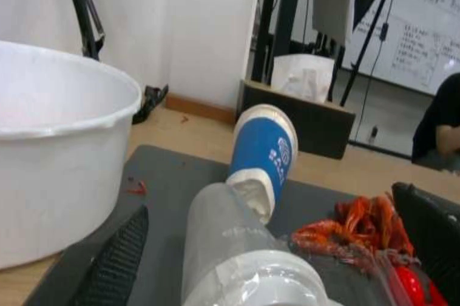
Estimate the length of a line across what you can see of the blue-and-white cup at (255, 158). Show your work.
Physical size ≈ 7.2 cm
Edge pixels: (234, 149), (288, 172)
Size in the image = √((288 − 234)² + (172 − 149)²) = 59 px
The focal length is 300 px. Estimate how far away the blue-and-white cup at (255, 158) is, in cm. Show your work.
Distance = focal length × physical size / size in the image = 300 × 7.2 / 59 = 36.6 cm
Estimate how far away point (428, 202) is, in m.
0.10
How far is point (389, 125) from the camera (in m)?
2.88
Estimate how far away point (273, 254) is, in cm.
15.1
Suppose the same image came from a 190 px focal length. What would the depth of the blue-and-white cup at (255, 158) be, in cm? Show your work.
Distance = focal length × physical size / size in the image = 190 × 7.2 / 59 = 23.2 cm
